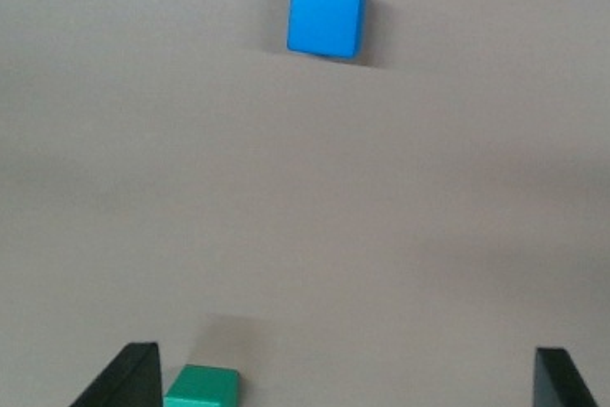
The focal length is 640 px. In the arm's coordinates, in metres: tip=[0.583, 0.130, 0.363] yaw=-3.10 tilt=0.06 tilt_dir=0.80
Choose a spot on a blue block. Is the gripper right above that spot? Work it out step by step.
Blue block: at (323, 12)
Going straight down, the gripper lands at: (399, 132)
Error right in the picture ~ -0.051 m
Error up in the picture ~ 0.097 m
Picture right, in the arm's axes = (cos(yaw), sin(yaw)) = (cos(-3.10), sin(-3.10)) = (-0.999, -0.042)
Picture up, in the arm's axes = (-sin(yaw), cos(yaw)) = (0.042, -0.999)
Move = error right * picture right + error up * picture up = -0.051 * (-0.999, -0.042) + 0.097 * (0.042, -0.999) = (0.055, -0.095) m
Goal = tip + move = (0.583, 0.130) + (0.055, -0.095) = (0.638, 0.035) m
Distance to move = sqrt(0.055**2 + (-0.095)**2) = 0.110 m
Lined up (within 0.02 m)? 0.110 >= 0.02, so no
